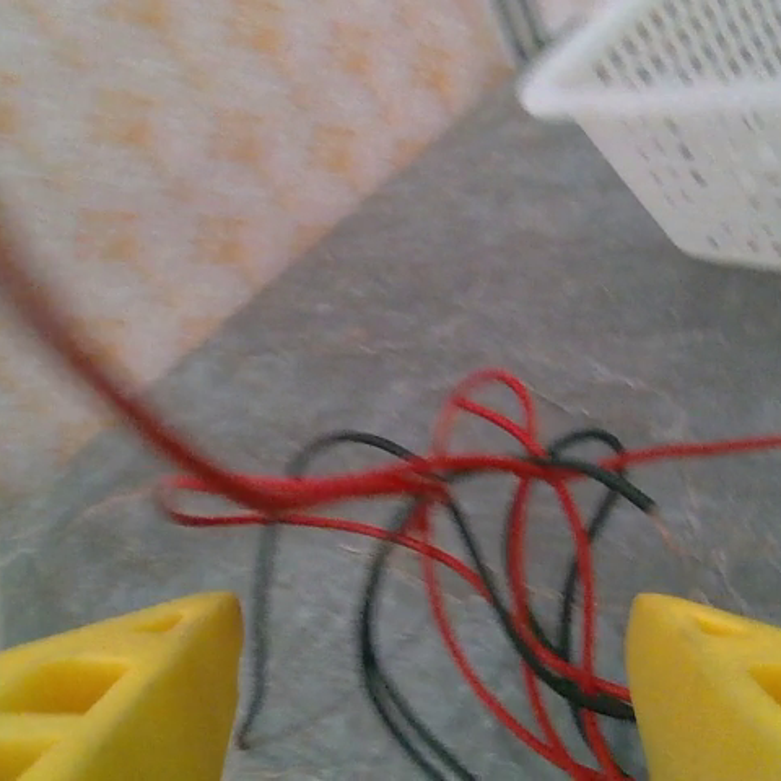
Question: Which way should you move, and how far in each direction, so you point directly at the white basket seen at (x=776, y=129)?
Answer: Right: 9.9cm, then up: 5.9cm

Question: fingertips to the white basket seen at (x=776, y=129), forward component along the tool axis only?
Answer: 12.9cm

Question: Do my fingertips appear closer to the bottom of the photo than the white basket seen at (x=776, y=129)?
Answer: Yes

